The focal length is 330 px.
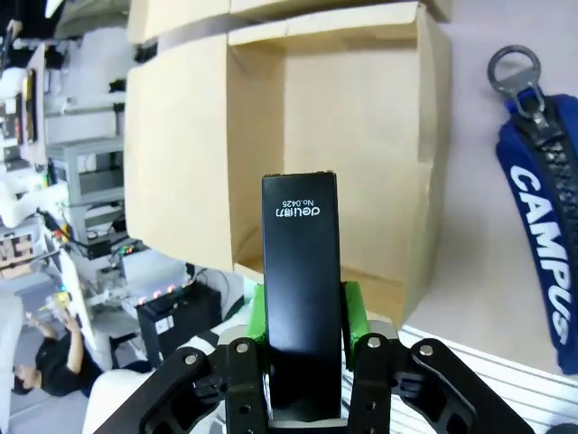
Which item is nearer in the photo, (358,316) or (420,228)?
(358,316)

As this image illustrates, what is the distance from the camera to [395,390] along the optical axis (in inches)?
3.79

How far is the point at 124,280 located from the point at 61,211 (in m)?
0.614

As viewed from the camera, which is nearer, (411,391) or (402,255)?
(411,391)

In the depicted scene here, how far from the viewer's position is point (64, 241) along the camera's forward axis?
1563 millimetres

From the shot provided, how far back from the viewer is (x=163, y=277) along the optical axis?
6.626 feet

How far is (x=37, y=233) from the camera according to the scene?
195.2 centimetres

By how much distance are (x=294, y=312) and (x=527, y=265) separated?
9.38 inches

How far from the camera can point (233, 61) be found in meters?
0.285

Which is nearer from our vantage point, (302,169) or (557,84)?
(557,84)

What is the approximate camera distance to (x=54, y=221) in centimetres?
152.4

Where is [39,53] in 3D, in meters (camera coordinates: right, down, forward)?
(-1.220, -0.828, 1.124)

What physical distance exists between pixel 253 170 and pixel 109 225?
1832mm

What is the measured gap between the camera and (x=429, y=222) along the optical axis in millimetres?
227

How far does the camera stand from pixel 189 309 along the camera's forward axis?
73.63 inches

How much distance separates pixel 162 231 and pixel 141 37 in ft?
0.845

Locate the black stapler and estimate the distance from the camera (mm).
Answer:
(300, 271), 113 mm

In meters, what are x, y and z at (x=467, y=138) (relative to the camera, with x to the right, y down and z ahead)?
(0.150, -0.071, 0.244)
